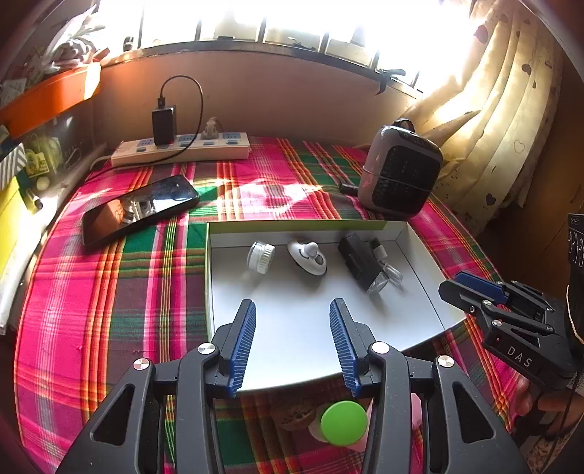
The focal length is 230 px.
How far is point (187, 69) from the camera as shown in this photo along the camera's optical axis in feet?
1.062

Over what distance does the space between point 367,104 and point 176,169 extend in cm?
46.1

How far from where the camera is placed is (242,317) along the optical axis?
0.322 feet

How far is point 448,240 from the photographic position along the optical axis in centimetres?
33.2

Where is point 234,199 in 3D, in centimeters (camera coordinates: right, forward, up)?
(-7.4, 27.7, 6.1)

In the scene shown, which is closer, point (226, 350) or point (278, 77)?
point (226, 350)

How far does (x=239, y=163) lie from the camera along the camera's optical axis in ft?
1.149

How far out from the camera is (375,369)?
0.231ft

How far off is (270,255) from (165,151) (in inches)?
10.74

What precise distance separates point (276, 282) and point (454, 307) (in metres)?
0.193

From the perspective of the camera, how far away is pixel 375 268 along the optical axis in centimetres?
20.8

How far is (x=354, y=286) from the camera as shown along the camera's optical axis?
0.725 ft

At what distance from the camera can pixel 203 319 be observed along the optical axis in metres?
0.169

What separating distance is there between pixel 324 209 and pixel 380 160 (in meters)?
0.104

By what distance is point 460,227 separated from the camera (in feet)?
1.255

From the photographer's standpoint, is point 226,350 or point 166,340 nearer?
point 226,350

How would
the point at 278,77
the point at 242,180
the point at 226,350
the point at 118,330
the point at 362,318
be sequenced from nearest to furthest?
1. the point at 226,350
2. the point at 118,330
3. the point at 362,318
4. the point at 242,180
5. the point at 278,77

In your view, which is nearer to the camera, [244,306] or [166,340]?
[244,306]

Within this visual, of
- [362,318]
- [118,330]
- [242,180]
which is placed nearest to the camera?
[118,330]

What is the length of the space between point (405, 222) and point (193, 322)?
0.264 m

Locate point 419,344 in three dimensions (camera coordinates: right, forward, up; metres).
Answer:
(0.105, 0.151, -0.079)

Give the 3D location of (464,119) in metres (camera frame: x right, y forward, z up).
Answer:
(0.430, 0.366, 0.320)

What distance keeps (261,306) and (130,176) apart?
304mm
